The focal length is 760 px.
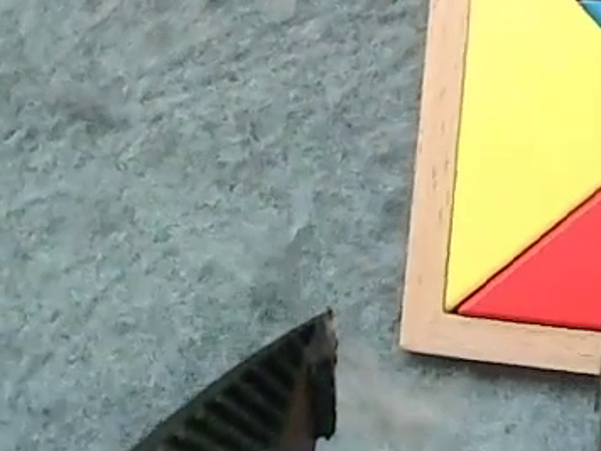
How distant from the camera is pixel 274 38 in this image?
0.192 m

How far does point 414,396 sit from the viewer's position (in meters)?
0.175

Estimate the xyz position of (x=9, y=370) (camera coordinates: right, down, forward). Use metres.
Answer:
(-0.072, 0.036, 0.198)

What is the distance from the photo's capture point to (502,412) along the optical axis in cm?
17.0

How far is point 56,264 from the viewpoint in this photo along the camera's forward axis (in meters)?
0.198

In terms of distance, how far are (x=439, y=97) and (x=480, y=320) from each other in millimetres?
51

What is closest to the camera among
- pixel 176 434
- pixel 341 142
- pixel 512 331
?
pixel 176 434

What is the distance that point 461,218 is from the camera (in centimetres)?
16.8

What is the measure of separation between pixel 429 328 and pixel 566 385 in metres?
0.034

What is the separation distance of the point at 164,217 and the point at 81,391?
0.047 meters

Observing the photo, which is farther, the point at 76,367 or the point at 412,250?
the point at 76,367

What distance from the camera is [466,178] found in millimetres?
168

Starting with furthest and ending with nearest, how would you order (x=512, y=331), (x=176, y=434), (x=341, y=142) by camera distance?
1. (x=341, y=142)
2. (x=512, y=331)
3. (x=176, y=434)

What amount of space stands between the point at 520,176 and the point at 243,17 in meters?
0.081

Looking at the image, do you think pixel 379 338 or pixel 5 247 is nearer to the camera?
pixel 379 338

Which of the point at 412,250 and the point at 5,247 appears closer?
the point at 412,250

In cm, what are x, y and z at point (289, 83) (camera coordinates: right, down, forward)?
(-0.3, -3.5, 19.0)

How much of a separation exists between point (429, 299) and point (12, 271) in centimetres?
10.6

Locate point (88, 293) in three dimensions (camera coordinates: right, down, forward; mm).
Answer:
(-52, 17, 196)

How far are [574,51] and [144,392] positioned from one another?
0.421ft

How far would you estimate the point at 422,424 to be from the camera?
173mm

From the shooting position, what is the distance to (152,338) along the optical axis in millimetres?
190

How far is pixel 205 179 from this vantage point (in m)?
0.192
